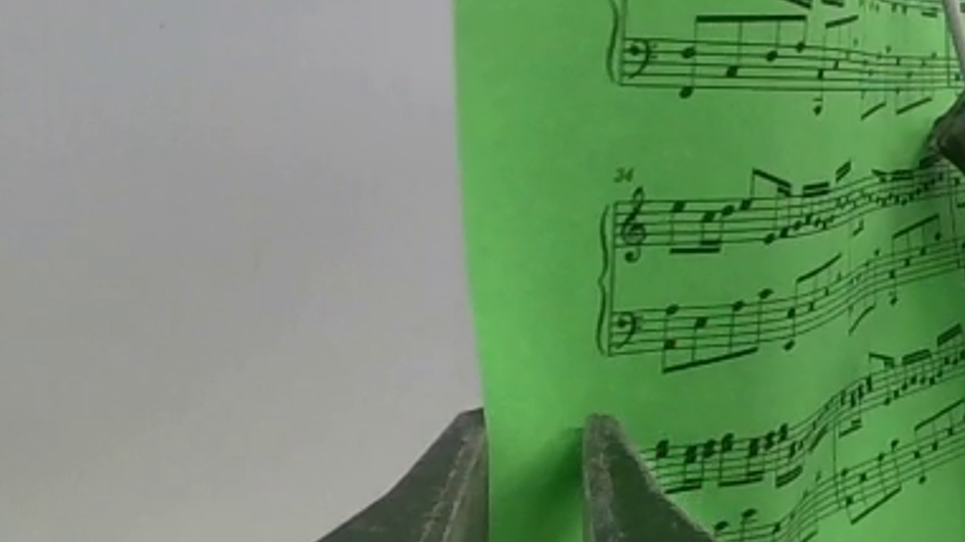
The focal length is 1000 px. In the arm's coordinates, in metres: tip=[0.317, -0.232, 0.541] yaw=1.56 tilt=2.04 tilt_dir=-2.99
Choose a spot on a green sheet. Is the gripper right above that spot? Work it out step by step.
Green sheet: pixel (723, 254)
Where the gripper would land: (538, 437)
Offset right in the image ≈ 0.021 m
Offset up in the image ≈ 0.018 m
Image right, in the arm's axes = (cos(yaw), sin(yaw)) = (cos(1.56), sin(1.56)) = (0.011, 1.000)
Image up, in the arm's axes = (-sin(yaw), cos(yaw)) = (-1.000, 0.011)
Move = offset right * image right + offset up * image up = 0.021 * (0.011, 1.000) + 0.018 * (-1.000, 0.011) = (-0.018, 0.021) m
Target = tip + move = (0.317, -0.232) + (-0.018, 0.021) = (0.299, -0.211) m
Distance to move = sqrt((-0.018)^2 + 0.021^2) = 0.028 m
Lined up (within 0.02 m)? 0.028 >= 0.02, so no
